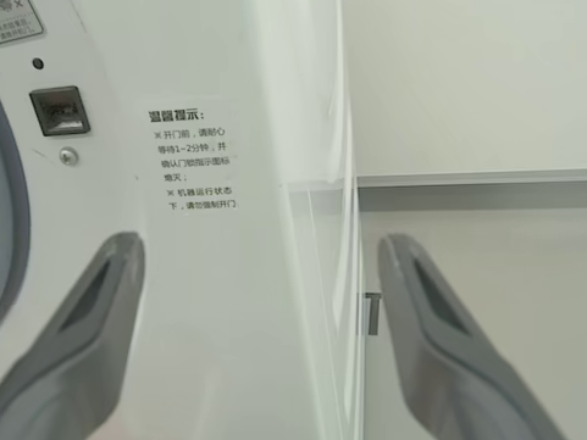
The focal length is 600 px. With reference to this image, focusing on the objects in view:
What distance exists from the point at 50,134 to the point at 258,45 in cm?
10.2

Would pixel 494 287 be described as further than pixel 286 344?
Yes

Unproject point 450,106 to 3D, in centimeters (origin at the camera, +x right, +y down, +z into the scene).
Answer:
(21.1, -15.9, 85.6)

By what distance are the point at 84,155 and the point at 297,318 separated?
0.12 meters

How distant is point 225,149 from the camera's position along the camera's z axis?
22.7 cm

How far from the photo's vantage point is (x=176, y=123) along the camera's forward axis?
222 millimetres

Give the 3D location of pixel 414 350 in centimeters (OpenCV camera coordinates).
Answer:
(1.8, 2.0, 9.2)

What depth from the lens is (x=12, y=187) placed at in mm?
264

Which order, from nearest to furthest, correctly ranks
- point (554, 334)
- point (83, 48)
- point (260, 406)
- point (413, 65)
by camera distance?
point (83, 48) → point (260, 406) → point (554, 334) → point (413, 65)

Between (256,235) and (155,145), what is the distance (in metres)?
0.06

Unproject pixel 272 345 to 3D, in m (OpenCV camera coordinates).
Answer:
(-0.011, 0.058, 0.279)

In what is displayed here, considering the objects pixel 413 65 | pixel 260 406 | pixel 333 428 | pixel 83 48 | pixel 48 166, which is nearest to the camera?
pixel 83 48

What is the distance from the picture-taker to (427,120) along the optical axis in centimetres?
86.9

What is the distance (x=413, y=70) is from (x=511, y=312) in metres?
0.34

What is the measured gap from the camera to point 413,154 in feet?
2.96

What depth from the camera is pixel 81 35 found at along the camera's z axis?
8.88 inches

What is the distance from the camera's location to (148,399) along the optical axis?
12.11 inches

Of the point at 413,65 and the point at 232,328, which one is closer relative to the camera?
the point at 232,328

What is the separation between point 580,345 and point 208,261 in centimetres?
60.1

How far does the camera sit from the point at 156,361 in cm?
29.1

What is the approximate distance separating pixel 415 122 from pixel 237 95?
27.17 inches

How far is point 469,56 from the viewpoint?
2.679 feet

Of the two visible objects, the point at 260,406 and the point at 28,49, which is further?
the point at 260,406
